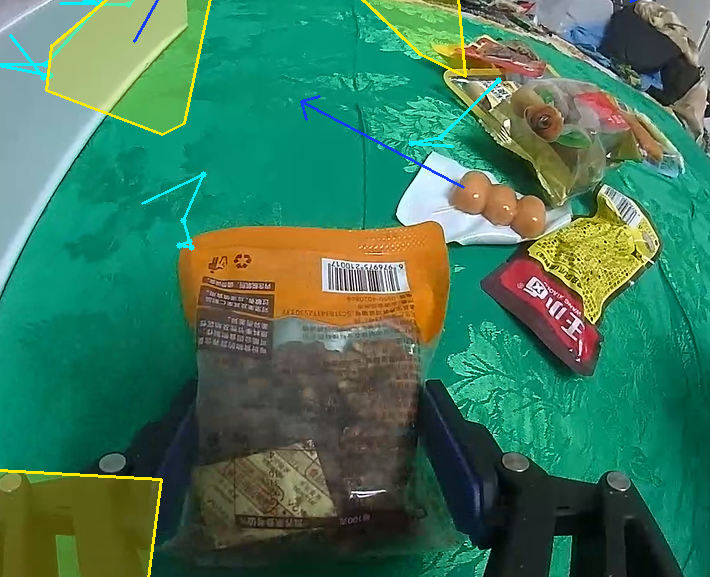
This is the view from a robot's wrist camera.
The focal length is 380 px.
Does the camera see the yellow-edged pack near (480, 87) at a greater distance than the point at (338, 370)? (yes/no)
Yes.
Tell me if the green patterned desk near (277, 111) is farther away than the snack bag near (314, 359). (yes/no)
Yes.
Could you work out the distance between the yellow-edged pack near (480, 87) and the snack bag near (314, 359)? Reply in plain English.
The direct distance between the yellow-edged pack near (480, 87) and the snack bag near (314, 359) works out to 25.5 cm.
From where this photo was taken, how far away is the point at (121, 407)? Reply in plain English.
The point at (121, 407) appears at a camera distance of 10.9 cm.
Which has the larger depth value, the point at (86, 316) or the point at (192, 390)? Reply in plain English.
Of the two, the point at (86, 316) and the point at (192, 390), the farther is the point at (86, 316).
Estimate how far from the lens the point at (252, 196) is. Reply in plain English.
In camera coordinates, the point at (252, 196) has a depth of 17.1 cm.
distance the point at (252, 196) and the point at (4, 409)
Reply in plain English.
In the real scene, the point at (252, 196) and the point at (4, 409) are separated by 14.7 cm, point to point.
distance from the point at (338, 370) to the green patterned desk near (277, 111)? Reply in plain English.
The point at (338, 370) and the green patterned desk near (277, 111) sit about 18.0 cm from each other.
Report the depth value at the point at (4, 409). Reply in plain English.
Relative to the camera, the point at (4, 409) sits at a depth of 9.3 cm.
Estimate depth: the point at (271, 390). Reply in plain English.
The depth at the point at (271, 390) is 9.6 cm.
